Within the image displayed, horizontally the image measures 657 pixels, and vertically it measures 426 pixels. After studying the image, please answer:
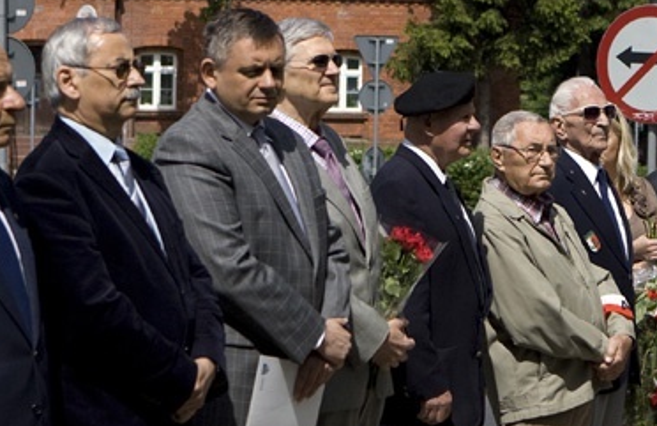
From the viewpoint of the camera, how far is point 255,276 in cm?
579

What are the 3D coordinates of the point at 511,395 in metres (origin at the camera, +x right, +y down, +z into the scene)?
(0.73, 0.73, 7.28)

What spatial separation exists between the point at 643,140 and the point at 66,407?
178ft

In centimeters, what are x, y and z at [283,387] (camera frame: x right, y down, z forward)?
(-14, 56, 585)

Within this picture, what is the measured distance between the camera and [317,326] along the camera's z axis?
5.85 meters

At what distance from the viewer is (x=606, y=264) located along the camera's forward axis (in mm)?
8161

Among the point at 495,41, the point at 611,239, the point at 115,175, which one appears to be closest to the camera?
the point at 115,175

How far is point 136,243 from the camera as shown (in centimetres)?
533

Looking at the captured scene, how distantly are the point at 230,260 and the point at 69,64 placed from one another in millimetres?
805

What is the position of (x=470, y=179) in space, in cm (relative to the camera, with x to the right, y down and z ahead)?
(342, -81, 4382)

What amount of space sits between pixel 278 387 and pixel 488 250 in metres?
1.71

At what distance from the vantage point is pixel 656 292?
8.80 m

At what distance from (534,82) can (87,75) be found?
187ft

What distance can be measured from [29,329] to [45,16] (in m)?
56.8

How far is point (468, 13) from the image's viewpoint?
59.7 metres

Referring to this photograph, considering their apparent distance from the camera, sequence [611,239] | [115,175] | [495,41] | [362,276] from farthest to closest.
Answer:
1. [495,41]
2. [611,239]
3. [362,276]
4. [115,175]

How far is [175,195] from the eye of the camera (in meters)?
5.94

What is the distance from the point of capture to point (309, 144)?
21.4 feet

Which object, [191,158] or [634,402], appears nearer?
[191,158]

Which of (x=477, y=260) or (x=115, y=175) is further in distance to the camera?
(x=477, y=260)

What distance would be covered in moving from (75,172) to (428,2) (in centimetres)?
5812

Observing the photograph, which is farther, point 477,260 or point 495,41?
point 495,41

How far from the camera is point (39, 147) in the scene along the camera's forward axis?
552cm
